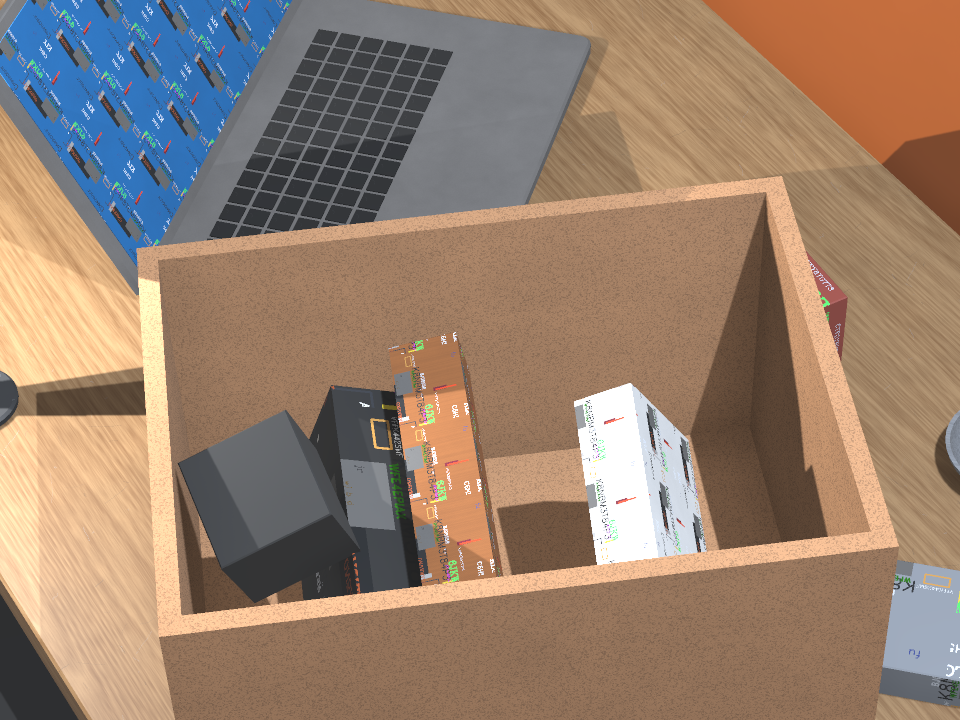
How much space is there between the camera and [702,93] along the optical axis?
1991mm

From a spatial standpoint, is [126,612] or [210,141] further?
[210,141]

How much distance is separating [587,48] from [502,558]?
1.671 ft

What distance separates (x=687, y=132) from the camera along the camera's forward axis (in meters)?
1.960

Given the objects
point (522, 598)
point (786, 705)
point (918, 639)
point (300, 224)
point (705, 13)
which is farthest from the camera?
point (705, 13)

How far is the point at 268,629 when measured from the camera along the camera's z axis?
1.373 m

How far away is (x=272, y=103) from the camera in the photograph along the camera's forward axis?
1.979 meters

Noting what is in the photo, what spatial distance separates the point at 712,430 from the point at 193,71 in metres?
0.490

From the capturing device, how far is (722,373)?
1.704m

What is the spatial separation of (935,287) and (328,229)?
0.493m

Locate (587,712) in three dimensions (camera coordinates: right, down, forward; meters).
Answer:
(0.061, 0.200, 1.465)

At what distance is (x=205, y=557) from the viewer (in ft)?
5.519

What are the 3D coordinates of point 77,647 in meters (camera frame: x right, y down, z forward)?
(-0.256, 0.183, 1.639)

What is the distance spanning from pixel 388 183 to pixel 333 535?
19.65 inches

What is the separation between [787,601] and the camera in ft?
4.643

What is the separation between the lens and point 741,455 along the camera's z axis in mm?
1729

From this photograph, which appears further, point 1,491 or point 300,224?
point 300,224
